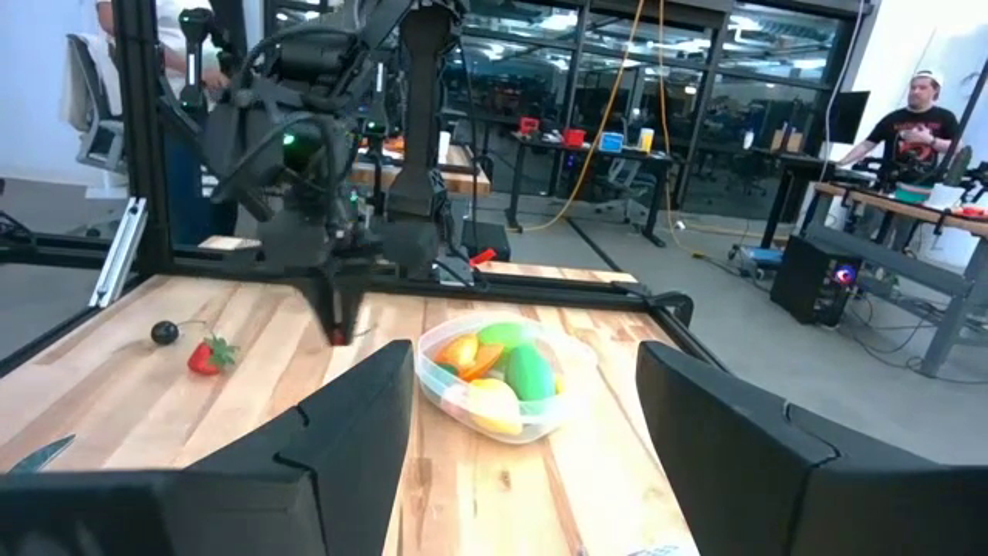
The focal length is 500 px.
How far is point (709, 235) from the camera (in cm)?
496.2
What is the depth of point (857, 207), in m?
3.418
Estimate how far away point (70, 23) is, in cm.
310.7
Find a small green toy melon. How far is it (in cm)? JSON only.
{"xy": [530, 377], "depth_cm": 46.8}
